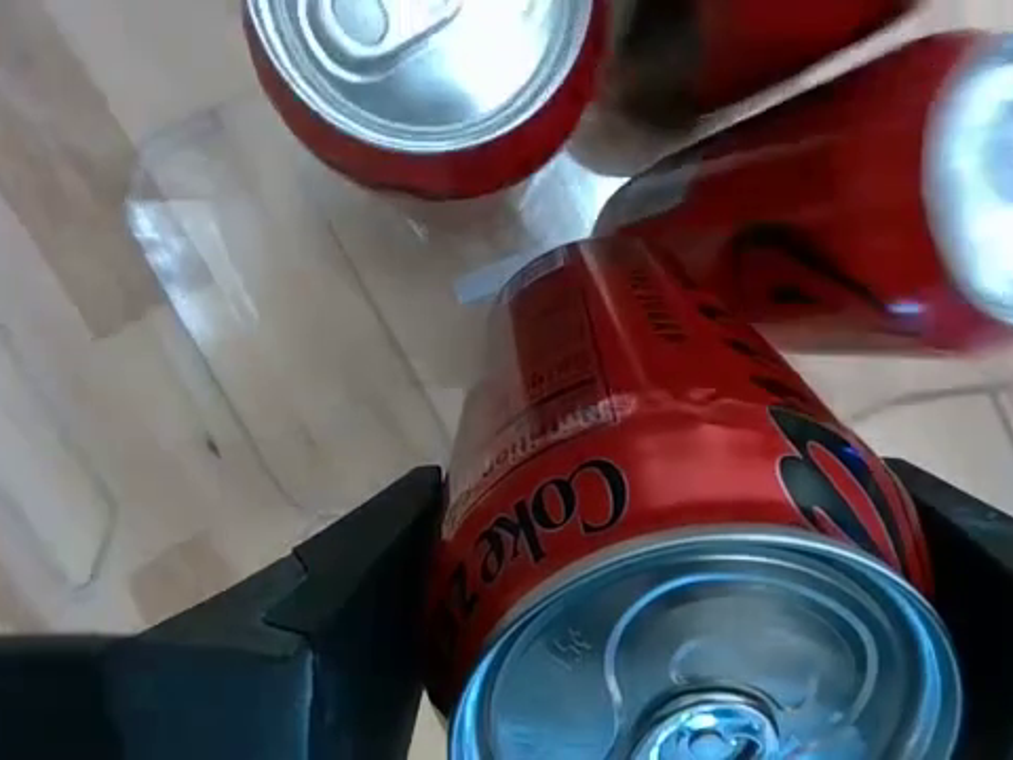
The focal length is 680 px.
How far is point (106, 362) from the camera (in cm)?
23.5
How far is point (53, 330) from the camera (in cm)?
23.1
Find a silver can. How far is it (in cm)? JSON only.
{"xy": [729, 642], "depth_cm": 7.0}
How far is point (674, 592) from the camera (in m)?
0.07
